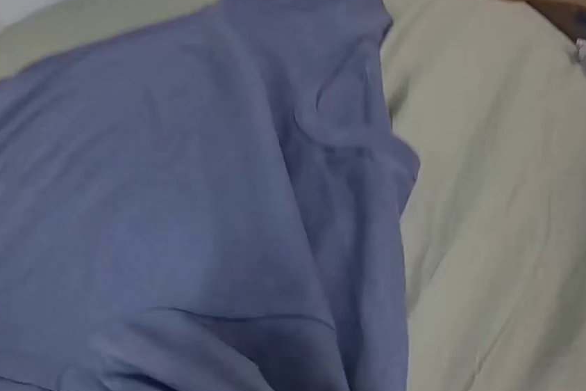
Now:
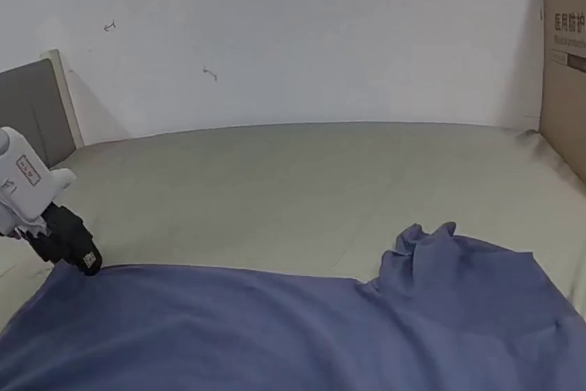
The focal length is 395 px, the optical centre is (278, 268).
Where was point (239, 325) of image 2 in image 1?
[77, 111]
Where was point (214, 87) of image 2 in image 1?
out of view
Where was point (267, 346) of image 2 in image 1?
[98, 115]
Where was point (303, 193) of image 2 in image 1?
[149, 9]
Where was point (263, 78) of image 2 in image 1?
out of view
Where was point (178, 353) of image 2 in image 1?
[29, 148]
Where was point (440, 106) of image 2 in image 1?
out of view
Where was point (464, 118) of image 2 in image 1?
out of view
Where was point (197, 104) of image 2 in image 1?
out of view
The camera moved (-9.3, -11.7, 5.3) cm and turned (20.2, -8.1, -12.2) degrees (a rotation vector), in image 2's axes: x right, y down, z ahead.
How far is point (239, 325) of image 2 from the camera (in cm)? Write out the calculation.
Same point in image 1: (77, 111)
Lens distortion: too large to triangulate
Depth ~ 37.7 cm
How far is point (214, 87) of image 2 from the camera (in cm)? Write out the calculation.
Same point in image 1: out of view, so can't triangulate
Depth ~ 110.0 cm
